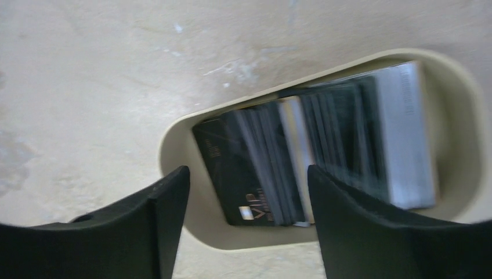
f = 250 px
[request] what's the side-to-side gap from the fingers to the tan tray seen at [455, 111]
Answer in a sentence.
[reply] The lateral move that lines the hand up with the tan tray seen at [455, 111] is 125 mm right.
[request] how far ahead along the gripper direction is the tan tray seen at [455, 111]
Answer in a sentence.
[reply] The along-axis distance from the fingertips to the tan tray seen at [455, 111] works out to 27 mm.
